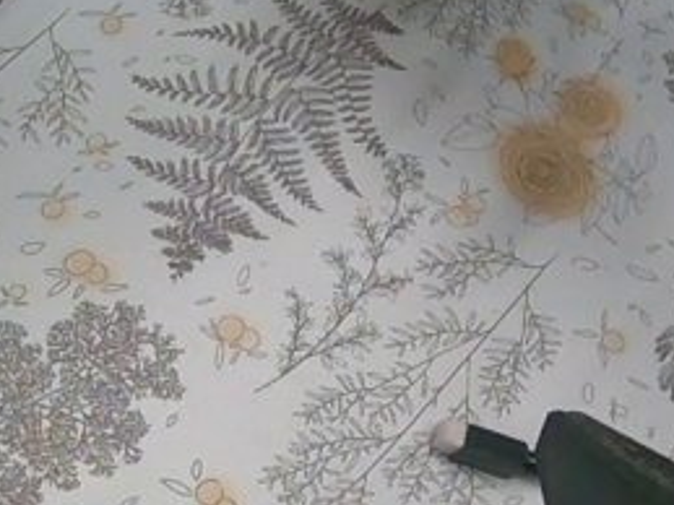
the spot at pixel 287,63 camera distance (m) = 0.427
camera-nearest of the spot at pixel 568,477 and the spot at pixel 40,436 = spot at pixel 568,477
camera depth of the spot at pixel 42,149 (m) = 0.382
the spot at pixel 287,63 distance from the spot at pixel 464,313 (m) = 0.127
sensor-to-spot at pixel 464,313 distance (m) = 0.394
